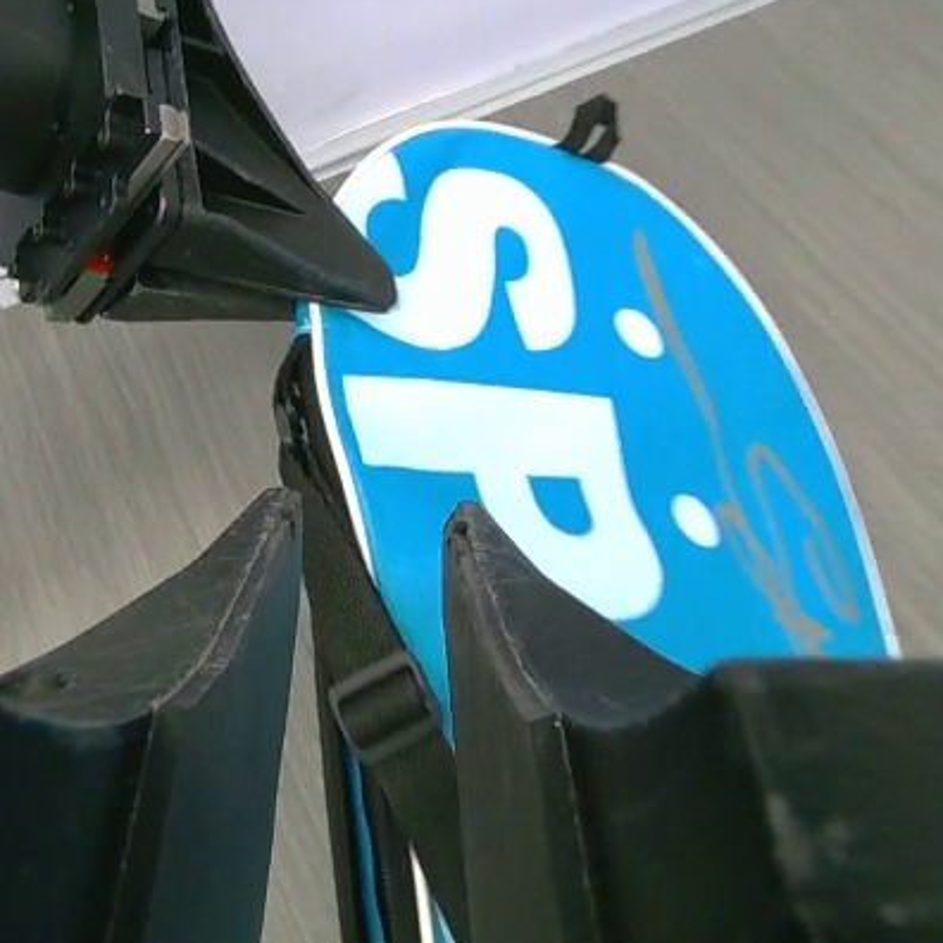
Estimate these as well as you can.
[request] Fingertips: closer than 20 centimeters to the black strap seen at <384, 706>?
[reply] Yes.
